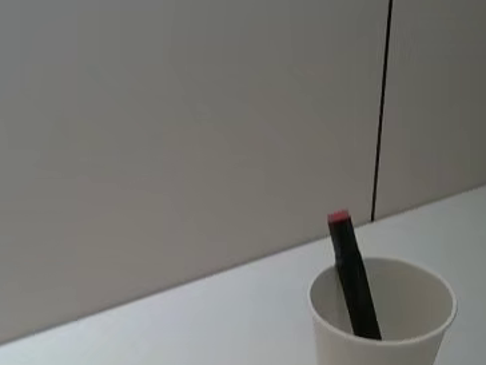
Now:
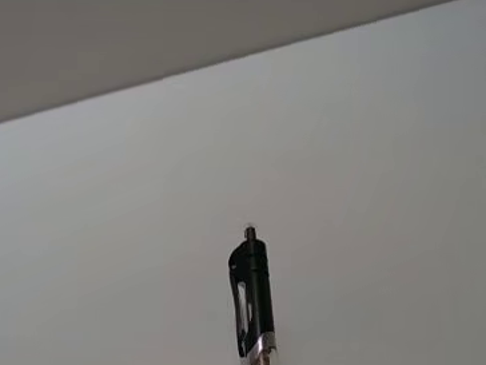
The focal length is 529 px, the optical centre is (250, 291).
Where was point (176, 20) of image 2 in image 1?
[63, 290]
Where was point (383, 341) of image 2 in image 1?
out of view
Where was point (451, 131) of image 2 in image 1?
out of view
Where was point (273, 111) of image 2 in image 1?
[140, 357]
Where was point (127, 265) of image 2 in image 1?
out of view
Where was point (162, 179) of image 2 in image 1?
out of view
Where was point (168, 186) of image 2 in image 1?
out of view
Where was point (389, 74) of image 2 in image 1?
[232, 318]
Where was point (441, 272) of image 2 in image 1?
out of view
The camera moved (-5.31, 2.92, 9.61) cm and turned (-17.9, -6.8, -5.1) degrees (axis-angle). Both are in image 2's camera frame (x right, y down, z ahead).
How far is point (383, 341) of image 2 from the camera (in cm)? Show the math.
Match in image 1: out of view, so can't triangulate
Estimated depth ≈ 24.2 cm
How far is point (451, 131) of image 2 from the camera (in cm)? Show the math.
Match in image 1: out of view, so can't triangulate
Estimated depth ≈ 32.7 cm
